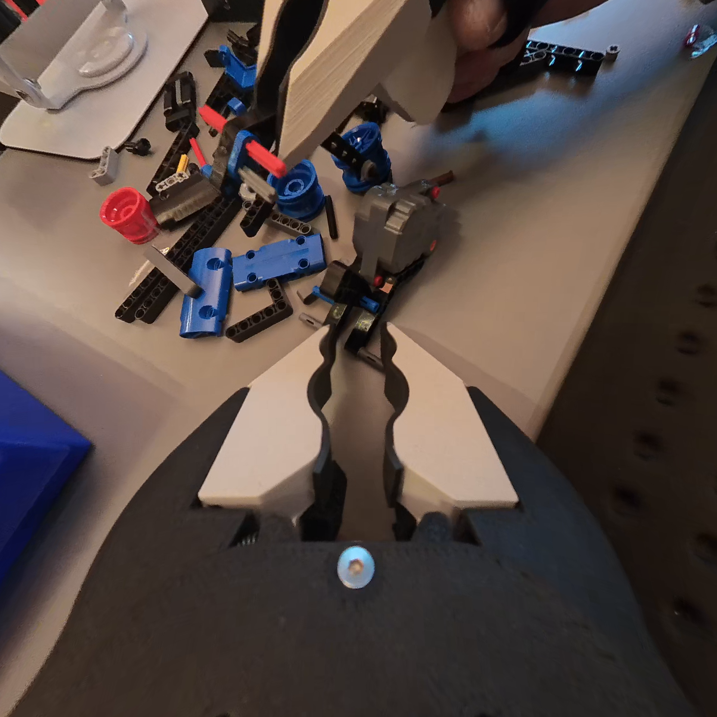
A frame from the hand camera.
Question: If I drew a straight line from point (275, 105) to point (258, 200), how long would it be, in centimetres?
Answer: 8.3 cm.

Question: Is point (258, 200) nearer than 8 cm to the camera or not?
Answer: No.

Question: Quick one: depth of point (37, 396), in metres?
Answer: 0.190 m.

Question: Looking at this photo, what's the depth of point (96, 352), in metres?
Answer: 0.192 m.

